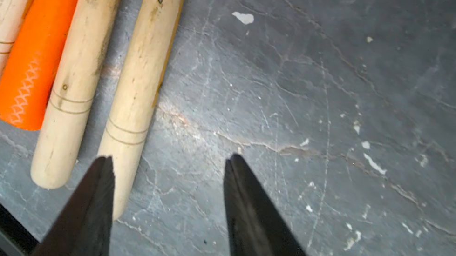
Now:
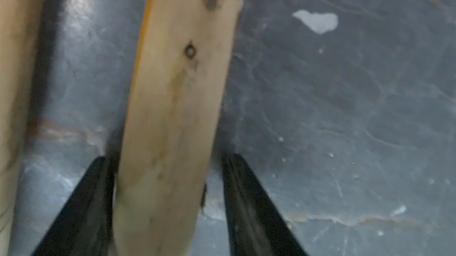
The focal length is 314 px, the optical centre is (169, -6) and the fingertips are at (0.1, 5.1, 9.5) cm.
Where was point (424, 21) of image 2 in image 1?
[296, 20]
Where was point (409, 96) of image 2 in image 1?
[296, 62]
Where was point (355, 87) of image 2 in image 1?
[267, 55]
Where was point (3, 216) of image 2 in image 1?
[88, 102]
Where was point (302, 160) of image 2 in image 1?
[243, 100]
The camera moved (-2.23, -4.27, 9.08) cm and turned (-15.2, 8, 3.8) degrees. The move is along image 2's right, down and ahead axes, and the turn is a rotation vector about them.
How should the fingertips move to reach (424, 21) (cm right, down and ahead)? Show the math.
In image 1: (296, 20)
Lens distortion: small
With the camera's turn undone = (296, 20) rotated by (15.2, -8, -3.8) degrees = (248, -70)
Shift in x = 248 − 424 = -176 px
Pixels from centre = 248 − 169 = 79 px
Depth = (focal length × move right − pixels from centre × move ahead) / shift = (314 × (-2.23) − 79 × 9.08) / (-176) = (-700.22 − 717.32) / (-176) = -1417.54 / (-176) = 8.1 cm
Right of the camera = (x − centre x) × depth / focal length = (424 − 169) × 8.1 / 314 = 6.6 cm
Down from the camera = (y − centre y) × depth / focal length = (21 − (-6)) × 8.1 / 314 = 0.7 cm
From the fingertips = (right, down, depth) − fingertips = (6.6, 0.7, 8.1) − (0.1, 5.1, 9.5) = (6.5, -4.4, -1.4) cm
Would closing now pinch that exact spot? no
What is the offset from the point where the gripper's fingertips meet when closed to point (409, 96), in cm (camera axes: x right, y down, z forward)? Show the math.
In image 1: (296, 62)
Lens distortion: small
With the camera's turn undone = (296, 62) rotated by (15.2, -8, -3.8) degrees = (247, -30)
Shift in x = 247 − 409 = -162 px
Pixels from centre = 247 − 169 = 78 px
Depth = (focal length × move right − pixels from centre × move ahead) / shift = (314 × (-2.23) − 78 × 9.08) / (-162) = (-700.22 − 708.24) / (-162) = -1408.46 / (-162) = 8.7 cm
Right of the camera ≈ 6.7 cm
Down from the camera ≈ 2.6 cm
From the fingertips = (right, down, depth) − fingertips = (6.7, 2.6, 8.7) − (0.1, 5.1, 9.5) = (6.6, -2.5, -0.8) cm
Would closing now pinch that exact spot? no
